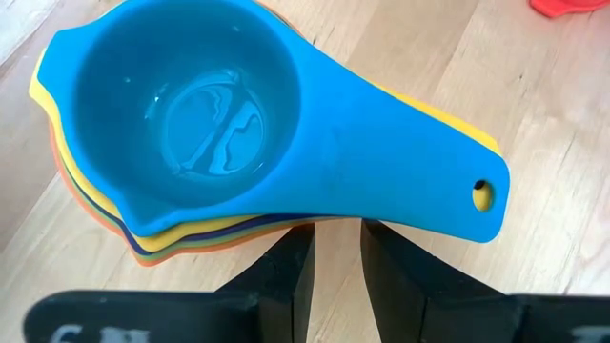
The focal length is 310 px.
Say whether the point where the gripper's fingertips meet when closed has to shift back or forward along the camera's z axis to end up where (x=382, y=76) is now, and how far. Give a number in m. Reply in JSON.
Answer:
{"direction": "forward", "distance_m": 0.051}

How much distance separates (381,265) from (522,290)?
0.115m

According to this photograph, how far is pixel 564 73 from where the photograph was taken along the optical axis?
167mm

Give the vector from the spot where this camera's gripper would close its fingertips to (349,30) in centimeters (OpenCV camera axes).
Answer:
(1.2, -9.5, 5.3)

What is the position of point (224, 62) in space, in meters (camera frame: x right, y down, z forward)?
(-0.028, -0.038, 0.102)

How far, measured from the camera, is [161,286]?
14.0 cm

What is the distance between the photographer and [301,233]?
90mm

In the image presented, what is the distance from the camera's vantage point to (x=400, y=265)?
0.070 meters

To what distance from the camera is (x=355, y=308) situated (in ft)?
0.474

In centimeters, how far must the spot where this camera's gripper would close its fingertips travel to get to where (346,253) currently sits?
4.3

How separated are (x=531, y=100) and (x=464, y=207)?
109 millimetres

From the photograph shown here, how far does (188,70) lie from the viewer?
0.331ft

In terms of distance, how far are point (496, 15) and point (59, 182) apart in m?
0.240

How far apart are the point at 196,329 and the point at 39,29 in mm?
189

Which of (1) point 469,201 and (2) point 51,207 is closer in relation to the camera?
(1) point 469,201

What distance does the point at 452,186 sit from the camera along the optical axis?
9.5 centimetres

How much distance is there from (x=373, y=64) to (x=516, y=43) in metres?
0.082

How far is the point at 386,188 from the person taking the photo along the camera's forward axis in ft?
0.292

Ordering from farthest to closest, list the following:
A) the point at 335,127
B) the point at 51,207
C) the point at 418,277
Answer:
the point at 51,207 → the point at 335,127 → the point at 418,277

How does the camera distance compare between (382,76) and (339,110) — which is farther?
(382,76)

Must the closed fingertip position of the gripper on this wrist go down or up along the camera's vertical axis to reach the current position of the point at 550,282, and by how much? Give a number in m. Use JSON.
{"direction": "down", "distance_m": 0.034}

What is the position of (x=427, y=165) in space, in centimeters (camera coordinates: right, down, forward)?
(3.6, -0.3, 9.3)

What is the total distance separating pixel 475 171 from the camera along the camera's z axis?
0.321 feet

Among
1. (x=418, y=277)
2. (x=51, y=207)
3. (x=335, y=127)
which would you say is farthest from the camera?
(x=51, y=207)

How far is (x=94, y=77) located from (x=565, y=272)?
21.4cm

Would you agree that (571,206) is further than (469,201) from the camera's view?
Yes

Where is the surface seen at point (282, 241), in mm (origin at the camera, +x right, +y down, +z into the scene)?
(-7, 18, 84)
